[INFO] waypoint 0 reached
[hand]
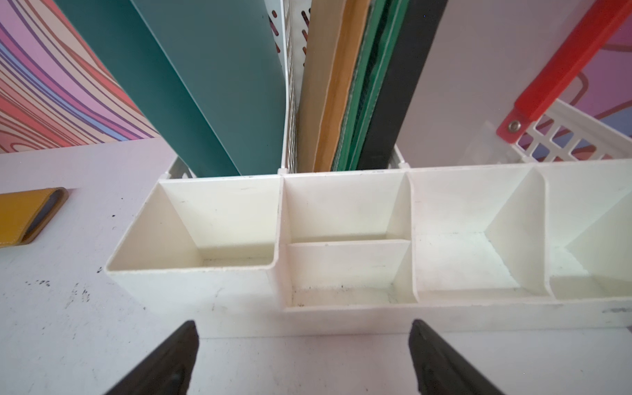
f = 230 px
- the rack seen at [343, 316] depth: 14.7 cm
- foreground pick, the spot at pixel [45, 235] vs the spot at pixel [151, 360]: the spot at pixel [151, 360]
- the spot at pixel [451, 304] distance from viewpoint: 14.0 cm
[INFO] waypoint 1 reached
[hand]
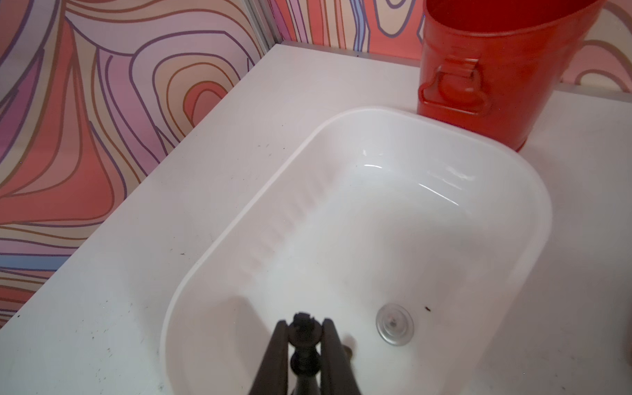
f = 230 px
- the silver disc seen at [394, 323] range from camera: 17.6 cm
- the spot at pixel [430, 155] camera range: 19.7 cm
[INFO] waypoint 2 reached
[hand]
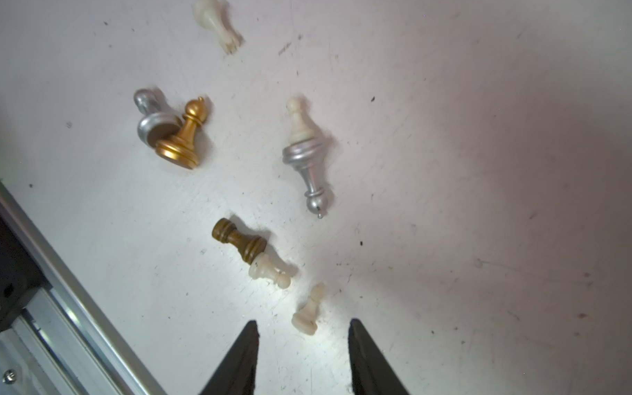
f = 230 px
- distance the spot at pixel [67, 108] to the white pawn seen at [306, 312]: 21.9 cm
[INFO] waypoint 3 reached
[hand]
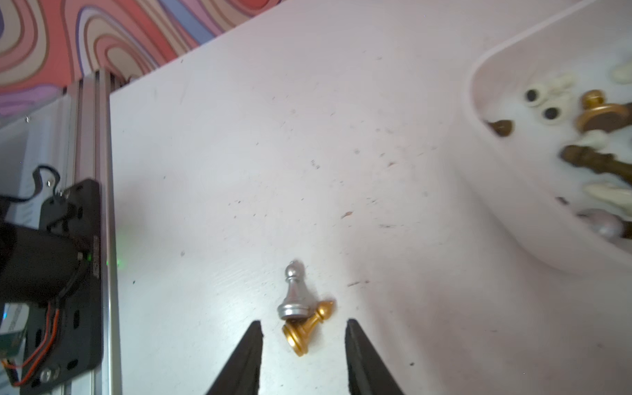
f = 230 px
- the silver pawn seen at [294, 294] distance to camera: 19.3 cm
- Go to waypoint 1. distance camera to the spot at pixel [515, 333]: 15.8 cm
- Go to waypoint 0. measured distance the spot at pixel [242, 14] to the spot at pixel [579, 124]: 31.3 cm
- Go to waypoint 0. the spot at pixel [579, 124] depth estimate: 20.7 cm
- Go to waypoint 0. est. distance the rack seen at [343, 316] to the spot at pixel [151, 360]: 10.6 cm
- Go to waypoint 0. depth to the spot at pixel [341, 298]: 18.0 cm
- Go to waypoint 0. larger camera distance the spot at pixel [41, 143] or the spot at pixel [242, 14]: the spot at pixel [41, 143]
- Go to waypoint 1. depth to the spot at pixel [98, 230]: 35.0 cm
